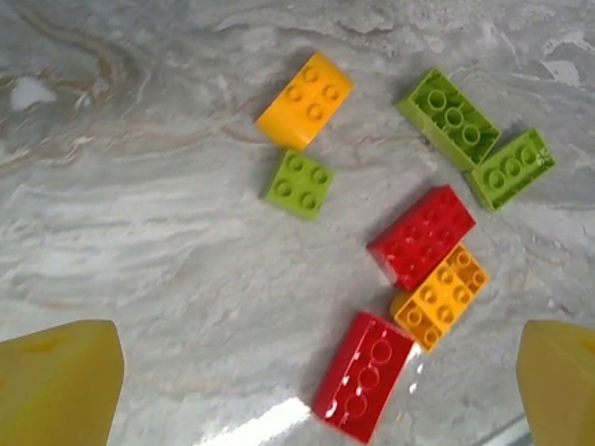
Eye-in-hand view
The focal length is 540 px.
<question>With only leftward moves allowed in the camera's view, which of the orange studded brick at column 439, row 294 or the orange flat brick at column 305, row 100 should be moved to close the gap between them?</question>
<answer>the orange studded brick</answer>
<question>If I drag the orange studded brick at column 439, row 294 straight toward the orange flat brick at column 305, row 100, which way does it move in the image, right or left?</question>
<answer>left</answer>
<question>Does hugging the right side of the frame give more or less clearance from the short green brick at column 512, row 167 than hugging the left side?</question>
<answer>less</answer>
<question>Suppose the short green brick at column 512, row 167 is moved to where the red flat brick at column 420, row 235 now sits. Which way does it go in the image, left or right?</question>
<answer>left</answer>
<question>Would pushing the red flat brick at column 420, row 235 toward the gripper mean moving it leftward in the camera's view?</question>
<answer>yes</answer>
